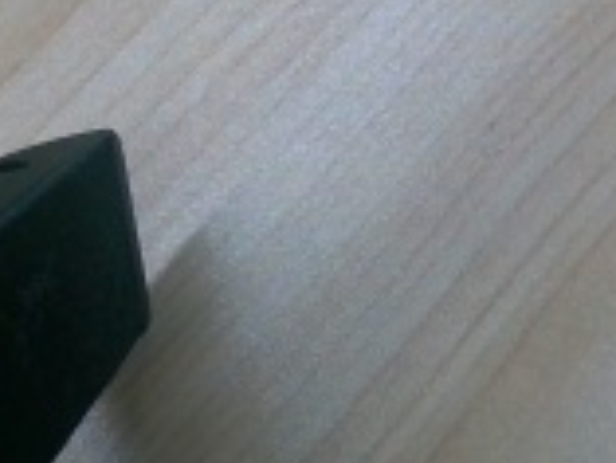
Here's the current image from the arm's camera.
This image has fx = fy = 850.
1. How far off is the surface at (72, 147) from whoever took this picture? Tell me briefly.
Roughly 3.4 inches.
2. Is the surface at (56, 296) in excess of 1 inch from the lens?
yes
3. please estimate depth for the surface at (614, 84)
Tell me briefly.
Roughly 3.9 inches from the viewpoint.
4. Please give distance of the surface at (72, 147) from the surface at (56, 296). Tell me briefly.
About 0.6 inches.
